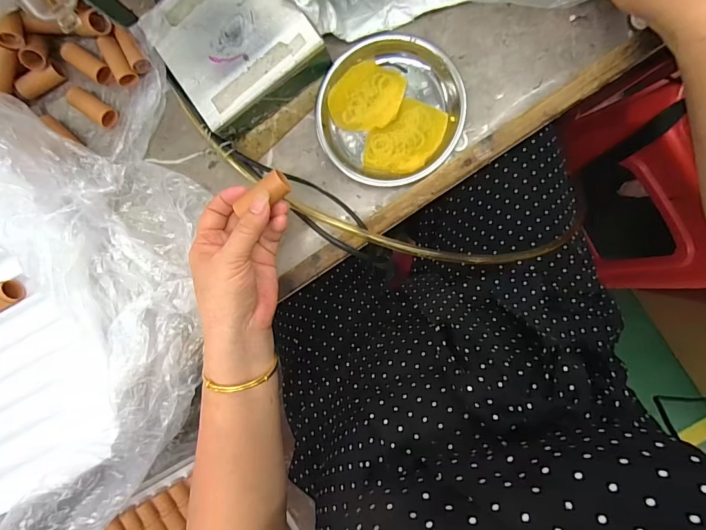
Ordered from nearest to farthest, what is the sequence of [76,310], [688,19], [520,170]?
[688,19]
[76,310]
[520,170]

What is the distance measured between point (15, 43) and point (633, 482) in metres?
0.553

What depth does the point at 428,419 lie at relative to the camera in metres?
0.300

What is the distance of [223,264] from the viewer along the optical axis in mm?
287

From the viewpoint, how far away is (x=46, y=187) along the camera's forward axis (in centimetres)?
33.6

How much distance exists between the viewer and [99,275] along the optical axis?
371 mm

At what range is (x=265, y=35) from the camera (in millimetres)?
338

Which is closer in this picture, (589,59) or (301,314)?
(589,59)

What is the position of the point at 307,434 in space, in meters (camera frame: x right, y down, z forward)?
(-0.050, 0.185, 0.435)

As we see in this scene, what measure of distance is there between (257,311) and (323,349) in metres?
0.180

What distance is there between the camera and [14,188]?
0.324 meters

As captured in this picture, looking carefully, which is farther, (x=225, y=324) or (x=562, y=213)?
(x=562, y=213)

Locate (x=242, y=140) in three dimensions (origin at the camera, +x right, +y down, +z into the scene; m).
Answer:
(-0.110, -0.123, 0.392)

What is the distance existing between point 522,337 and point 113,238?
1.287 feet

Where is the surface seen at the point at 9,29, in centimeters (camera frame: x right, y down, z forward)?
(-31.3, -21.4, 34.9)

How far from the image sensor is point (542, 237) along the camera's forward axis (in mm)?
447

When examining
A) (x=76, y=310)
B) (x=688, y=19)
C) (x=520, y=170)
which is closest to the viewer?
(x=688, y=19)

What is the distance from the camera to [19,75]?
15.25 inches

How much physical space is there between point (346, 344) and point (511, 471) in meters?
0.276

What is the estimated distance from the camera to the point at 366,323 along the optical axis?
1.548 feet

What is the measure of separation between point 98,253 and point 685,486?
442mm

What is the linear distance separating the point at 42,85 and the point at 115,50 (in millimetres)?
101

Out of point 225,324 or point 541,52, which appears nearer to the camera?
point 225,324
